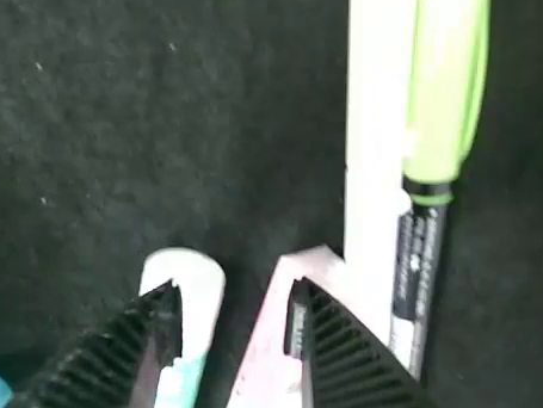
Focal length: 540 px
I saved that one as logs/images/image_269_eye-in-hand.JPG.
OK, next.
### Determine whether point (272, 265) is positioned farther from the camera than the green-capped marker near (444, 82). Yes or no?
yes

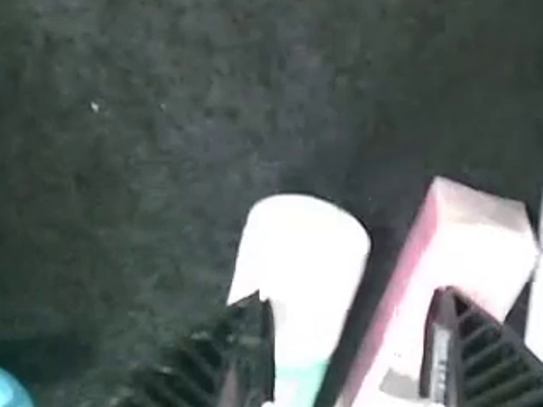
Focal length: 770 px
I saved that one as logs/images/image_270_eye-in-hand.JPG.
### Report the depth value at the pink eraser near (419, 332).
That's 5.2 in.

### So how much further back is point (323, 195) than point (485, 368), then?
That's about 1.0 in.

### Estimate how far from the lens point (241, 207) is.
It's 5.4 in away.

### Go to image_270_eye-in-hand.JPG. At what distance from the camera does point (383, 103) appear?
Close to 4.9 in.

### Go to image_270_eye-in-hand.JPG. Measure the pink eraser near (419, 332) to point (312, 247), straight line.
Around 1.0 in, point to point.

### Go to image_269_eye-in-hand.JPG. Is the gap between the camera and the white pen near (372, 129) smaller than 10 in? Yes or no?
yes

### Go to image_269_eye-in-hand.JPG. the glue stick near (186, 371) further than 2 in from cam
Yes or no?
yes

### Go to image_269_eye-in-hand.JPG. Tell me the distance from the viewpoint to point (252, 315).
Looks like 6.0 in.

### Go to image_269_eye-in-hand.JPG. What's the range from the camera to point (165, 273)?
Close to 5.2 in.

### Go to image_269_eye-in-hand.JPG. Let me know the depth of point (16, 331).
Close to 6.0 in.

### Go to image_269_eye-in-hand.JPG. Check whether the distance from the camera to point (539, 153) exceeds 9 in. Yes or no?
no

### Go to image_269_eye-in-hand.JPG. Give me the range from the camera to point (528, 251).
5.7 in.

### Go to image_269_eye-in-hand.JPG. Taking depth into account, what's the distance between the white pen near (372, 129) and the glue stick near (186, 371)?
I get 2.9 in.

